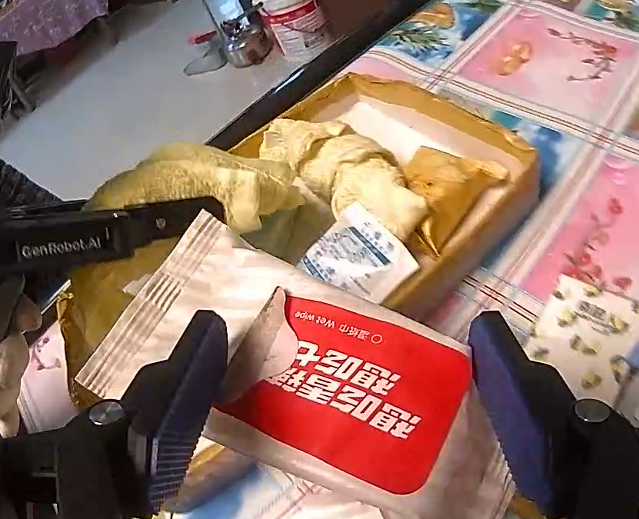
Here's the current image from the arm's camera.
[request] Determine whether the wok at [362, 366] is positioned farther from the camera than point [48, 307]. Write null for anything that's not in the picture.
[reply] null
